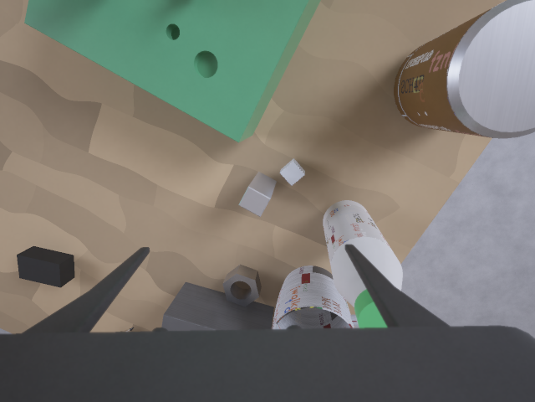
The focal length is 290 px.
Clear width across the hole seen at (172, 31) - 1 cm
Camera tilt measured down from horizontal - 71°
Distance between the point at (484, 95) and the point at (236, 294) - 29 cm
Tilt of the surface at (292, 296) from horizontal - 88°
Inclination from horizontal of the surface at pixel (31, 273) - 0°
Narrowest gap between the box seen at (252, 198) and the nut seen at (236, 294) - 9 cm
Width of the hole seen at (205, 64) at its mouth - 2 cm
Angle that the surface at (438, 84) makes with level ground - 90°
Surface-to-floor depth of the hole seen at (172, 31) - 1 cm
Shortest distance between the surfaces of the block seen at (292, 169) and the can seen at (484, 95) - 10 cm
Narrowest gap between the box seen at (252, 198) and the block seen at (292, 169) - 1 cm
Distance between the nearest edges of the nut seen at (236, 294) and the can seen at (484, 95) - 22 cm
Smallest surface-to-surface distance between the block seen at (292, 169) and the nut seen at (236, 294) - 12 cm
